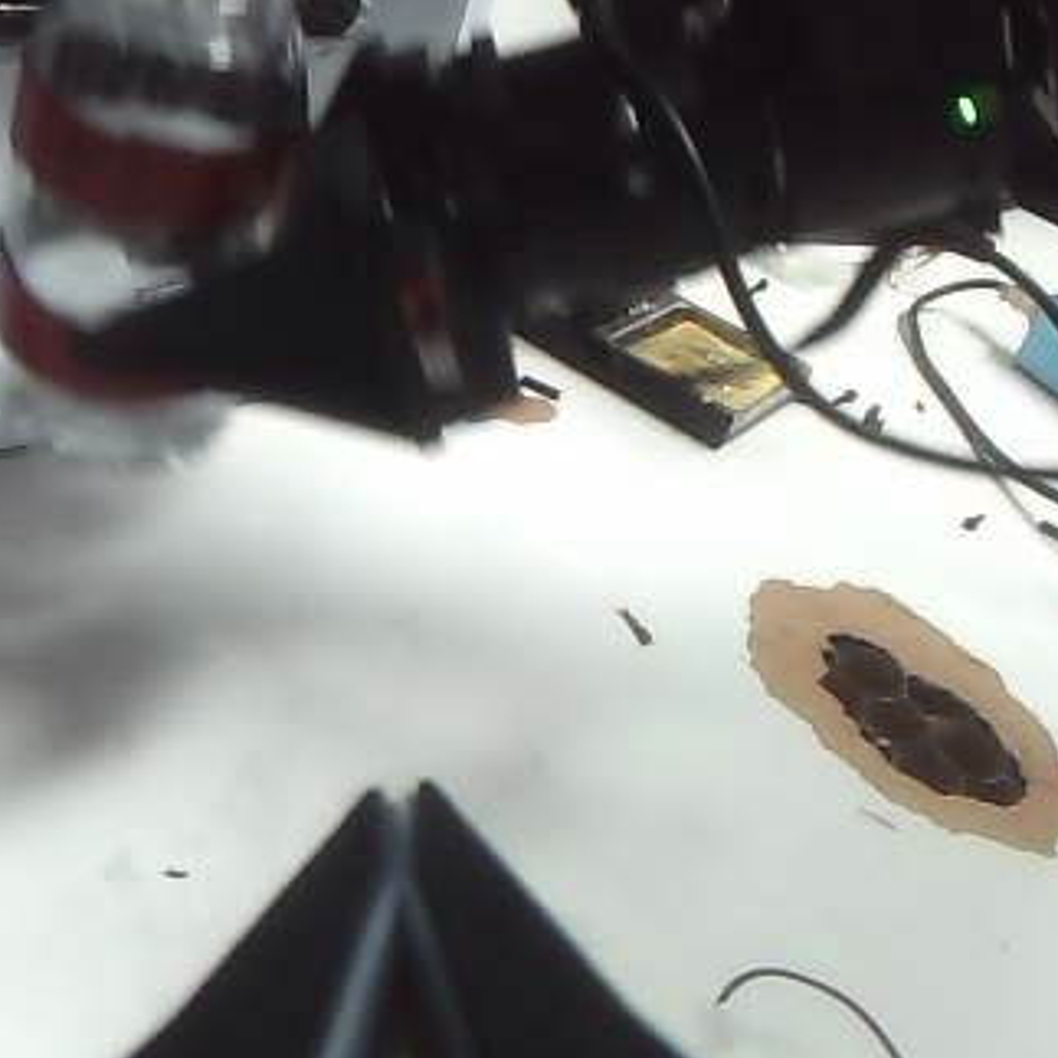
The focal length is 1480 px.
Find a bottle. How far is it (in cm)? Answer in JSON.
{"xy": [158, 70], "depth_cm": 29.8}
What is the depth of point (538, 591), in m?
0.496
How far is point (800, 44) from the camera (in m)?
0.294
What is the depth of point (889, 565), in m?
0.565
